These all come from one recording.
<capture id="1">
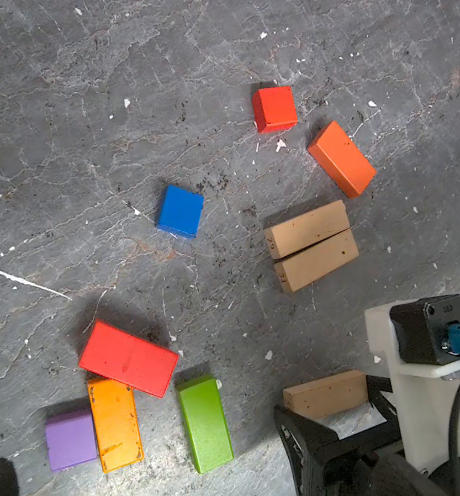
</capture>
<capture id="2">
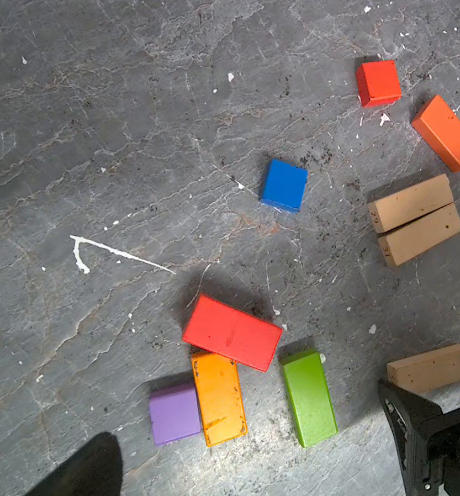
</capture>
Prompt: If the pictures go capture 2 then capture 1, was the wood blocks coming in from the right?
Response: yes

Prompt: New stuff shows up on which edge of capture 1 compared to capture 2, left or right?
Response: right

